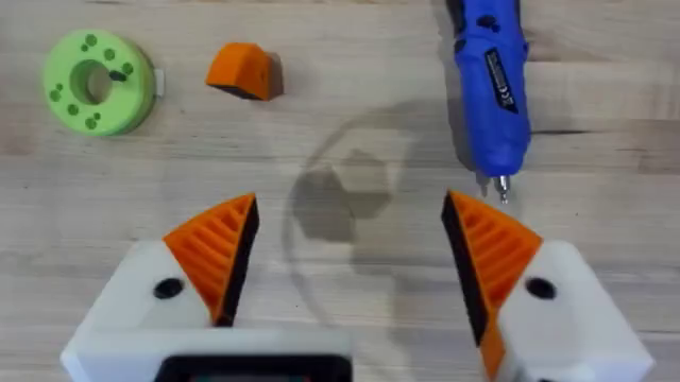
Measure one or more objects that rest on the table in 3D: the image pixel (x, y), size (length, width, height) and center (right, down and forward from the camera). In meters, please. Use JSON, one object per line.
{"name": "orange plastic block", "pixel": [242, 70], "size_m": [0.038, 0.026, 0.088], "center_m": [-0.071, -0.089, 0.294]}
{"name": "green tape roll", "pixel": [69, 66], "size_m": [0.091, 0.085, 0.021], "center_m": [-0.205, -0.092, 0.337]}

